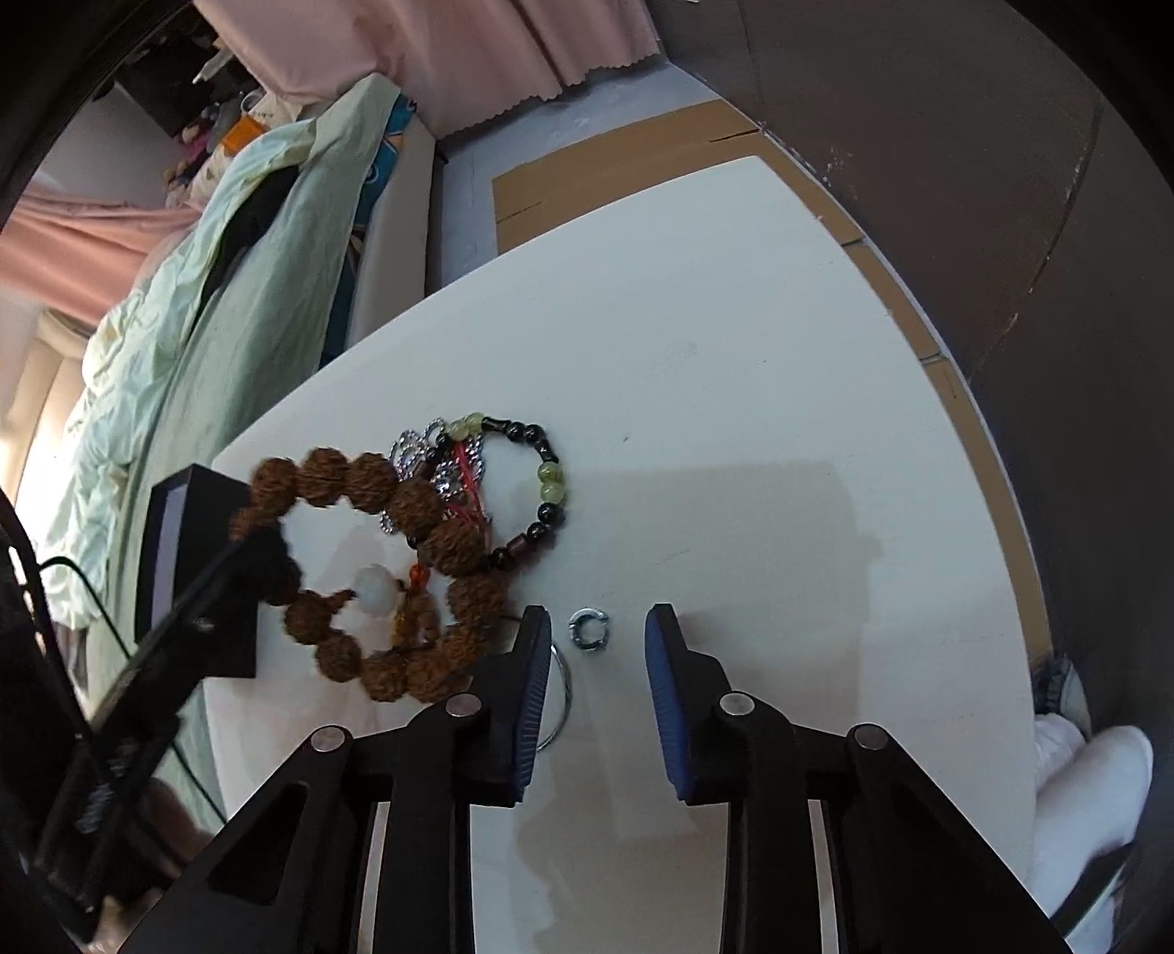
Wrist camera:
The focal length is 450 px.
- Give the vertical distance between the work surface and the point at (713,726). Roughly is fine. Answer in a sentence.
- Its height is 5 centimeters.
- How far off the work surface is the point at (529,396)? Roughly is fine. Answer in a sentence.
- Its height is 0 centimeters.
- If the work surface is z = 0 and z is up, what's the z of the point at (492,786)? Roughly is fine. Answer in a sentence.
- It's 7 centimeters up.
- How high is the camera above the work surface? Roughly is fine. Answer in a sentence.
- It's 13 centimeters up.
